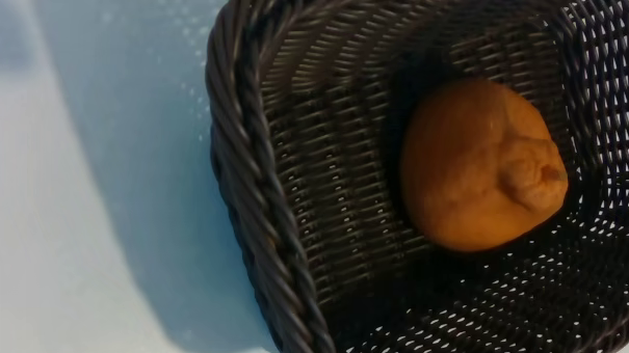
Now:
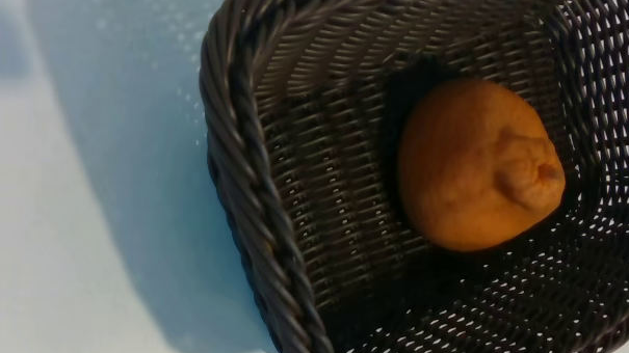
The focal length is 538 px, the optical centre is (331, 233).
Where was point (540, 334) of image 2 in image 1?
[540, 336]
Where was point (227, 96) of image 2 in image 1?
[233, 90]
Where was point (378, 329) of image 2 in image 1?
[378, 328]
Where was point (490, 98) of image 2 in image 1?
[494, 98]
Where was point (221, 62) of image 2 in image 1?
[228, 57]
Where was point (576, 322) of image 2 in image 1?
[576, 324]
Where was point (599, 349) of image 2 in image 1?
[599, 351]
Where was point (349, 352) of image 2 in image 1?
[349, 350]
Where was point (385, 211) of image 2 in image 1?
[387, 210]
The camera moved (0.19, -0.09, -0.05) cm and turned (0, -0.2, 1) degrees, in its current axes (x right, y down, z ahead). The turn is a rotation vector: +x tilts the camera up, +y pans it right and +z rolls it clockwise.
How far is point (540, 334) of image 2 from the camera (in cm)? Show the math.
Match in image 1: (540, 336)
Lens distortion: small
Without the rotation = (540, 336) rotated by (0, 0.2, -1) degrees = (544, 332)
Disparity in x = 544 - 540 = 4 px, too small to triangulate
Depth ≈ 26.7 cm
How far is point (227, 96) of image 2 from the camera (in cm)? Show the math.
Match in image 1: (233, 90)
Lens distortion: small
Without the rotation = (233, 90) rotated by (0, 0.2, -1) degrees = (232, 92)
Disparity in x = 232 - 227 = 5 px, too small to triangulate
Depth ≈ 17.0 cm
